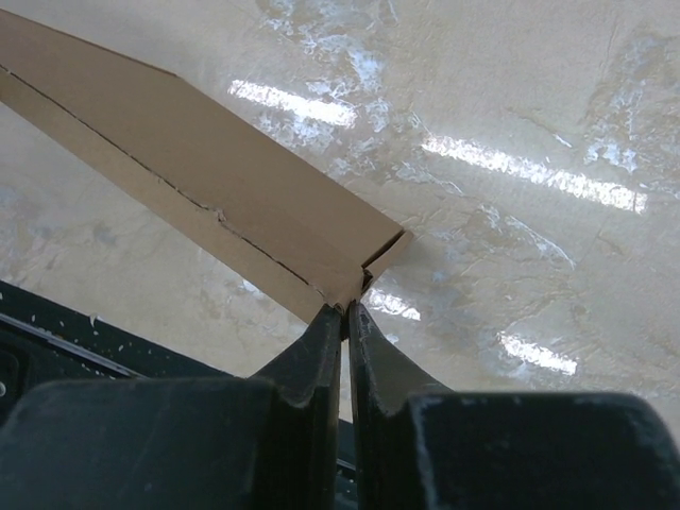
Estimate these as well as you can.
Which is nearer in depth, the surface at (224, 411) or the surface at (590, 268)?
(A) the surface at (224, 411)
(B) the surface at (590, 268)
(A) the surface at (224, 411)
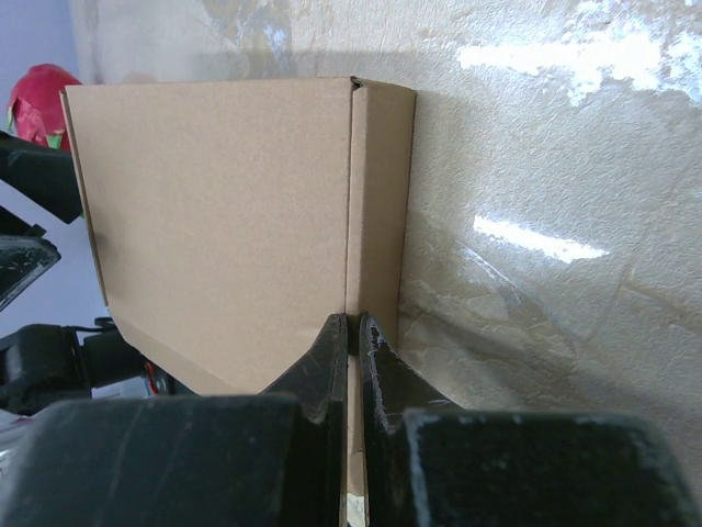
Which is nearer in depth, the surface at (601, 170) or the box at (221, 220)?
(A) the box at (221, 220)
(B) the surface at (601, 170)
(B) the surface at (601, 170)
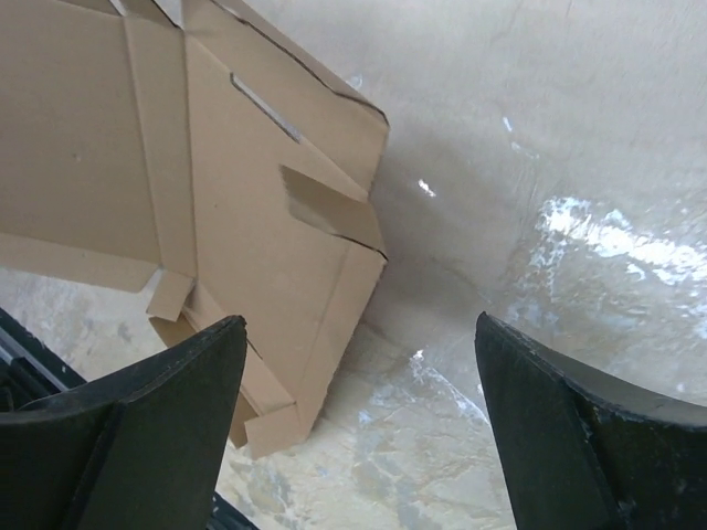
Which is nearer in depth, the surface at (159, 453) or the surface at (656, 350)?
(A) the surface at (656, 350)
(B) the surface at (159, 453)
(B) the surface at (159, 453)
